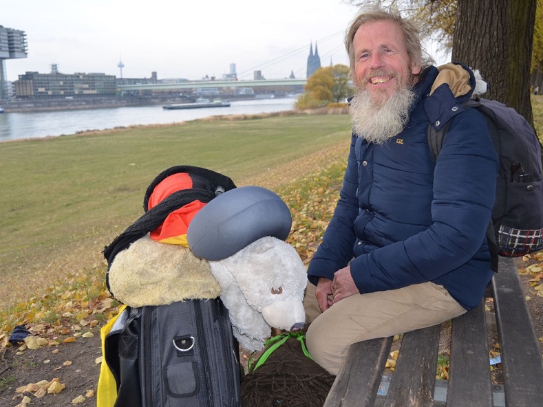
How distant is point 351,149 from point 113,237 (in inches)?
367

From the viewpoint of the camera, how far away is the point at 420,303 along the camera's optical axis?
255 centimetres

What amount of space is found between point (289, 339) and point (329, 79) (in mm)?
78016

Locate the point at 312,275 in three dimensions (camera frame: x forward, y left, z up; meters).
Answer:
(3.12, -0.22, -0.40)

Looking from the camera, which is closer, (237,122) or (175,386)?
(175,386)

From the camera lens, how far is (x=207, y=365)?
231 centimetres

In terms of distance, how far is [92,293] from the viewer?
6.04 meters

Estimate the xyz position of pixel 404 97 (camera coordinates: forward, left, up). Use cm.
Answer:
(281, -66, 53)

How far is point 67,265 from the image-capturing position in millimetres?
9639

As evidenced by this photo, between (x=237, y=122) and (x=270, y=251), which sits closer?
(x=270, y=251)

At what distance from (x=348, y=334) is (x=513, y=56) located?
576cm

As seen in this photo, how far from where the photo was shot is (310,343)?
266 cm

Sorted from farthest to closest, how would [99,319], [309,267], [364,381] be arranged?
[99,319] → [309,267] → [364,381]

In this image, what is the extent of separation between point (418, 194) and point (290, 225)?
67 cm

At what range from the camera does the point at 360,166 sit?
3023 mm

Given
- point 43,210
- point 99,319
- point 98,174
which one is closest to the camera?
point 99,319

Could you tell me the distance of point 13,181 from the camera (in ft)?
76.8

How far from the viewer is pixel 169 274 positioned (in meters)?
2.30

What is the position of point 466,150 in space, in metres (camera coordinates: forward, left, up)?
(2.43, -0.84, 0.23)

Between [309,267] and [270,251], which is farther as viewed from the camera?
[309,267]

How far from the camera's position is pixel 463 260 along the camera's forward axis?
2477mm

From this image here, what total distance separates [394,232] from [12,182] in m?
23.3

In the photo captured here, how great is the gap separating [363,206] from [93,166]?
971 inches
